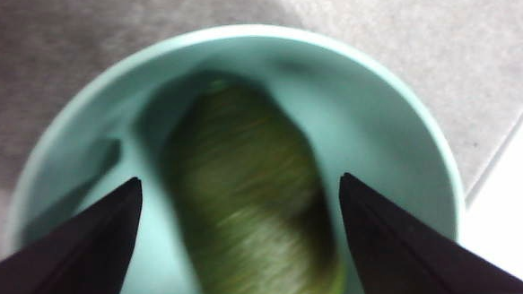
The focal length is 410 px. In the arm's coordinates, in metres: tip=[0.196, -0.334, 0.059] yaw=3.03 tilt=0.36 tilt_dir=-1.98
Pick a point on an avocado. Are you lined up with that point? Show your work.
Avocado: pixel (250, 200)
Where the gripper would land: (245, 187)
Offset right in the picture ≈ -0.001 m
Offset up in the picture ≈ 0.000 m
Picture right, in the arm's axes = (cos(yaw), sin(yaw)) = (cos(3.03), sin(3.03)) = (-0.994, 0.111)
Picture up, in the arm's axes = (-sin(yaw), cos(yaw)) = (-0.111, -0.994)
Move = offset right · picture right + offset up · picture up = -0.001 · (-0.994, 0.111) + 0.000 · (-0.111, -0.994) = (0.001, 0.000) m
New position = tip + move = (0.196, -0.334) + (0.001, 0.000) = (0.197, -0.334) m
Length of the move = √(0.001² + 0.000²) = 0.001 m
Lined up (within 0.02 m)? 0.001 < 0.02, so yes
